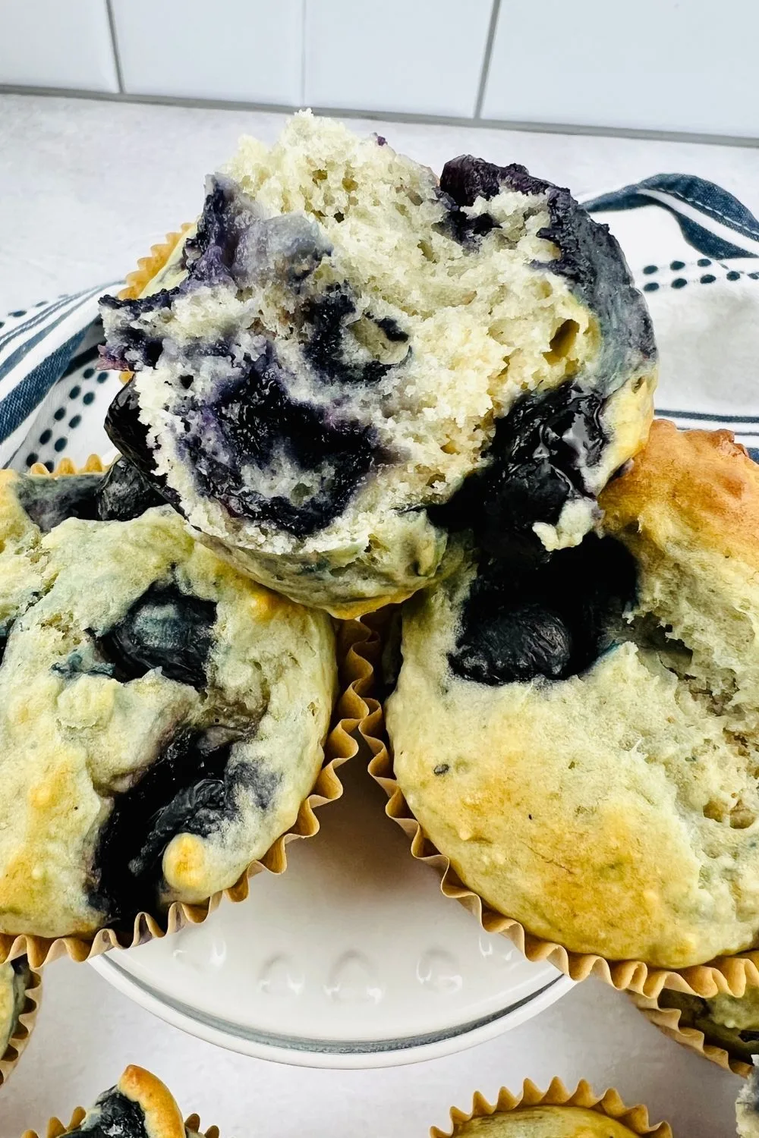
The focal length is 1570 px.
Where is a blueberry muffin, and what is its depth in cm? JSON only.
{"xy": [379, 368], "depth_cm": 20.8}
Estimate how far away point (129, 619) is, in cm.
22.1
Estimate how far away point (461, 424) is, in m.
0.206
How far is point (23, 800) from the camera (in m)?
0.212
